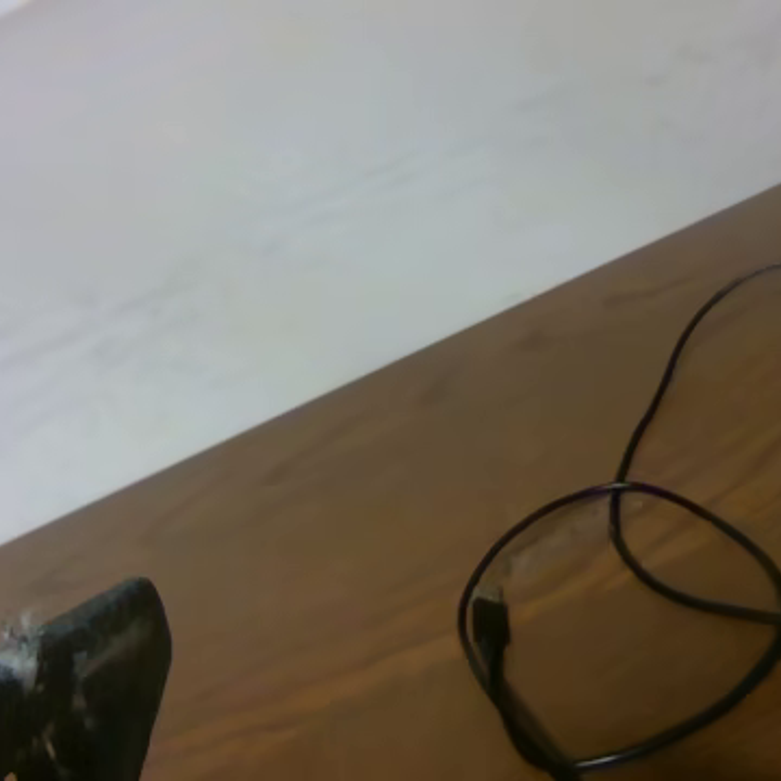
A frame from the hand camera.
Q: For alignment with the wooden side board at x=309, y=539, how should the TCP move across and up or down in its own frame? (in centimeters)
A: left 12.2 cm, down 20.2 cm
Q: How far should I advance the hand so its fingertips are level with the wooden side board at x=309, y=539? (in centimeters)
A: 29.5 cm
